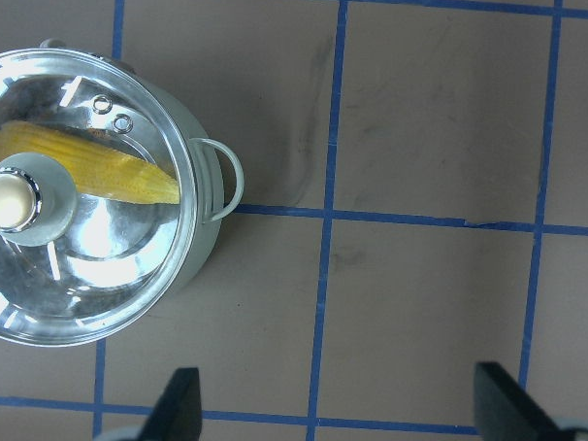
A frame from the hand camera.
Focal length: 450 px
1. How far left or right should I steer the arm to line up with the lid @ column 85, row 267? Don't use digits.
Left: nine inches.
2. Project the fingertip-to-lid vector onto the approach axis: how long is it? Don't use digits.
Eleven inches.
